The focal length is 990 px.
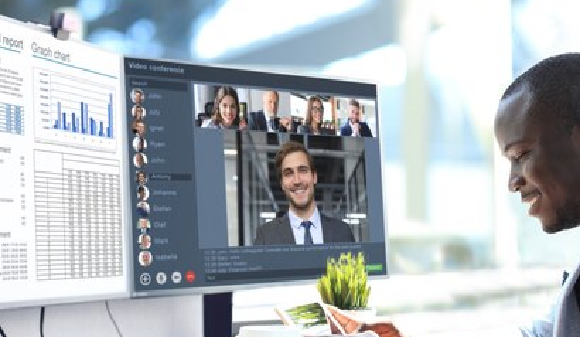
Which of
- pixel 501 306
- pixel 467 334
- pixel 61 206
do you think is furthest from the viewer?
pixel 501 306

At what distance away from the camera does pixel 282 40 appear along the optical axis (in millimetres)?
2717

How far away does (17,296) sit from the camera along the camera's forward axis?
1293mm

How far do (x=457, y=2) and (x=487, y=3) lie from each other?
0.08 meters

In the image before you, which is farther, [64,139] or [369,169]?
[369,169]

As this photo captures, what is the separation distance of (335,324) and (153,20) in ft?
5.33

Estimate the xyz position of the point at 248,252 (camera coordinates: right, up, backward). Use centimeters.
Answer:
(-7, -14, -170)

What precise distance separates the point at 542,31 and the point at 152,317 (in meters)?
1.49

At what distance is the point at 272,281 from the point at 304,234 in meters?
0.11

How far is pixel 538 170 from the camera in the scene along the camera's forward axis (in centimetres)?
144

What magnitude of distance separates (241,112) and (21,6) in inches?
60.2

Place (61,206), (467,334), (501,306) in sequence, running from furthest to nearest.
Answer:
(501,306) → (467,334) → (61,206)

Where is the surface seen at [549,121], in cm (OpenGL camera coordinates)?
(37, 7, -142)

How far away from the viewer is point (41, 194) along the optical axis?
136 centimetres

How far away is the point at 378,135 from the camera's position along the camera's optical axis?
1914 millimetres

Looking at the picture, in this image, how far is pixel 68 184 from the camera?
141cm

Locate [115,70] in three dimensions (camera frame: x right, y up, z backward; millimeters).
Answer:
(-271, 152, -1558)

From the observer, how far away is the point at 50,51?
4.60 feet

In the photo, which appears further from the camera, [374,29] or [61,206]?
[374,29]

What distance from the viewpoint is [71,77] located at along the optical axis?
56.9 inches

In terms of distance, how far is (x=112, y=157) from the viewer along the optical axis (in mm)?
1528

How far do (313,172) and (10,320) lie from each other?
23.1 inches
